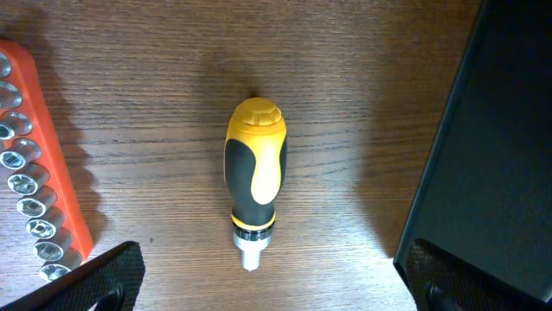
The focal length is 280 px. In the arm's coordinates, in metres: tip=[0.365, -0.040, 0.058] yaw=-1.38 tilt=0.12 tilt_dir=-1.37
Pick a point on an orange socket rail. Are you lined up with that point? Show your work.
Orange socket rail: pixel (21, 78)
Going straight down, the gripper lands at: (265, 191)
Gap right in the image ≈ -0.097 m
Gap up in the image ≈ 0.050 m
Image right, in the arm's axes = (cos(yaw), sin(yaw)) = (cos(-1.38), sin(-1.38)) = (0.190, -0.982)
Image up, in the arm's axes = (-sin(yaw), cos(yaw)) = (0.982, 0.190)
Move = gap right × image right + gap up × image up = -0.097 × (0.190, -0.982) + 0.050 × (0.982, 0.190) = (0.031, 0.105) m
Goal = tip + move = (0.365, -0.040) + (0.031, 0.105) = (0.396, 0.065) m
Length of the move = √(0.031² + 0.105²) = 0.109 m
Lined up (within 0.02 m)? 0.109 ≥ 0.02, so no
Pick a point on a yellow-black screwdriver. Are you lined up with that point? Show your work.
Yellow-black screwdriver: pixel (255, 147)
Going straight down, the gripper lands at: (265, 191)
Gap right in the image ≈ -0.004 m
Gap up in the image ≈ 0.023 m
Image right, in the arm's axes = (cos(yaw), sin(yaw)) = (cos(-1.38), sin(-1.38)) = (0.190, -0.982)
Image up, in the arm's axes = (-sin(yaw), cos(yaw)) = (0.982, 0.190)
Move = gap right × image right + gap up × image up = -0.004 × (0.190, -0.982) + 0.023 × (0.982, 0.190) = (0.022, 0.008) m
Goal = tip + move = (0.365, -0.040) + (0.022, 0.008) = (0.387, -0.032) m
Length of the move = √(0.022² + 0.008²) = 0.023 m
Lined up (within 0.02 m)? 0.023 ≥ 0.02, so no
